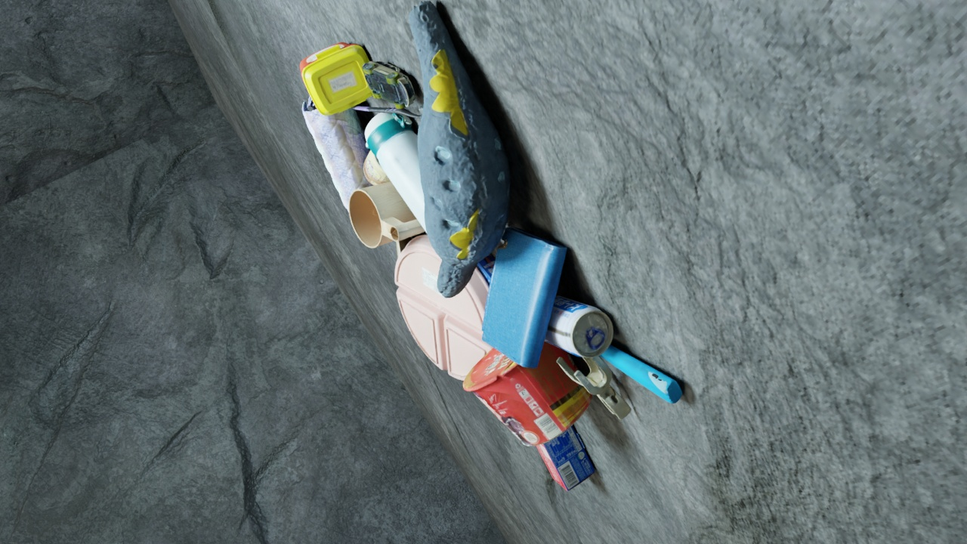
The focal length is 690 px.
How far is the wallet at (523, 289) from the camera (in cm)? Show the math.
Edges: (537, 238), (506, 357)
Real size ≈ 13.2 cm
Apparent size = √((537 − 506)² + (357 − 238)²) = 123 px
Depth = focal length × real size ÷ apparent size = 690 × 13.2 ÷ 123 = 74.0 cm
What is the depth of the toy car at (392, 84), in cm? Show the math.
Edges: (362, 70), (415, 93)
Real size ≈ 7.1 cm
Apparent size = √((415 − 362)² + (93 − 70)²) = 58 px
Depth = focal length × real size ÷ apparent size = 690 × 7.1 ÷ 58 = 84.5 cm
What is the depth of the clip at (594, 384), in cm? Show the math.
Edges: (559, 359), (627, 416)
Real size ≈ 9.9 cm
Apparent size = √((627 − 559)² + (416 − 359)²) = 89 px
Depth = focal length × real size ÷ apparent size = 690 × 9.9 ÷ 89 = 76.8 cm
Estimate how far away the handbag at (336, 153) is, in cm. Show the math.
Edges: (303, 103), (349, 203)
Real size ≈ 17.4 cm
Apparent size = √((349 − 303)² + (203 − 103)²) = 110 px
Depth = focal length × real size ÷ apparent size = 690 × 17.4 ÷ 110 = 109.1 cm
